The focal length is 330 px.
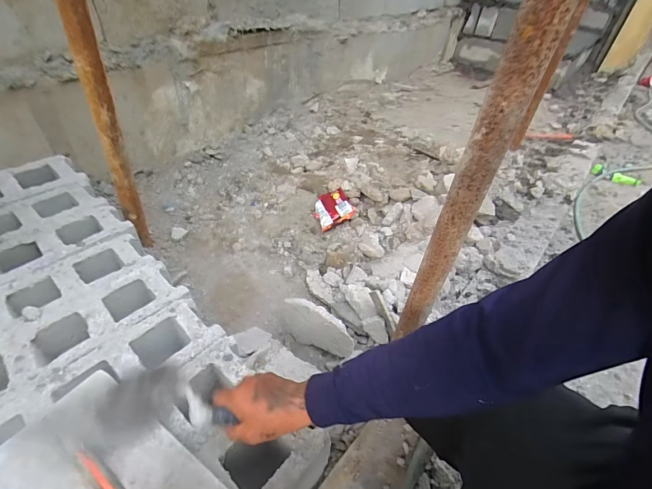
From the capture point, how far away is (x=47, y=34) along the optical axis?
83.1cm

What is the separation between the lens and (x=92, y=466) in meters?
0.373

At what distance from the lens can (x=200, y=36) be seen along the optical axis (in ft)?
3.613

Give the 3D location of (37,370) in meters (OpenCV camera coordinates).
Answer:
(-0.439, 0.192, 0.506)

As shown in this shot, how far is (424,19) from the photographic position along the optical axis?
7.397 ft

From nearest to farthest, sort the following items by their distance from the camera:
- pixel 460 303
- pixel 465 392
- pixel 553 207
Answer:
pixel 465 392
pixel 460 303
pixel 553 207

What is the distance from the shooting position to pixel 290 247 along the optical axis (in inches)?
40.86

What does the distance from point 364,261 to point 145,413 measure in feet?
2.304

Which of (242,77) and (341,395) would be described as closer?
(341,395)

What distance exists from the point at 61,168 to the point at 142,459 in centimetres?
75.7

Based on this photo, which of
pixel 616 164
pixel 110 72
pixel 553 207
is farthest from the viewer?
pixel 616 164

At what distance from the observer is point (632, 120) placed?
206.0 centimetres

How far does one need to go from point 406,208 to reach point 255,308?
1.897 ft

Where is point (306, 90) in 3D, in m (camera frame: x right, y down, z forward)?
(-0.092, -0.722, 1.556)

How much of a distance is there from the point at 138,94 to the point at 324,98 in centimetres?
90.3

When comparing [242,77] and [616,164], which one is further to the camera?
[616,164]

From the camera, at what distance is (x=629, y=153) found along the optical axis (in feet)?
5.619

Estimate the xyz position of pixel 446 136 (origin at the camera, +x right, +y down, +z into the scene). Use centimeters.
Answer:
(60.2, -53.9, 166.4)

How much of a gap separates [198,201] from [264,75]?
1.971 ft

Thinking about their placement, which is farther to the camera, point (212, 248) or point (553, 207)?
point (553, 207)

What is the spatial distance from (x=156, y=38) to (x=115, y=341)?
3.017 feet

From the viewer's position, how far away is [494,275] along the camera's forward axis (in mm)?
879

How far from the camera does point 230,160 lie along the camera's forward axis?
4.238ft
